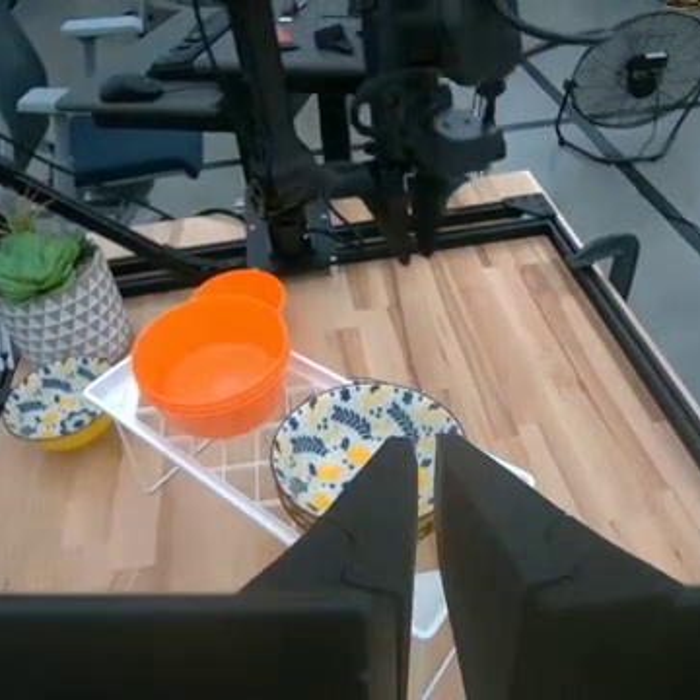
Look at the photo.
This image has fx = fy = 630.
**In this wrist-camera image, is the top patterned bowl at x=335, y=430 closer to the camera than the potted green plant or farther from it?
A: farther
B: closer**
B

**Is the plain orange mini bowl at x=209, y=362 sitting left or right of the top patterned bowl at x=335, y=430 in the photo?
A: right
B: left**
B

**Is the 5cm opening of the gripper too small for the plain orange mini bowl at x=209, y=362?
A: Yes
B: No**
A

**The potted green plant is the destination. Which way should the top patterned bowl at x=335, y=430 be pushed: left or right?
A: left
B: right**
A

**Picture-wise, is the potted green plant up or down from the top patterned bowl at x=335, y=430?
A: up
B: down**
A

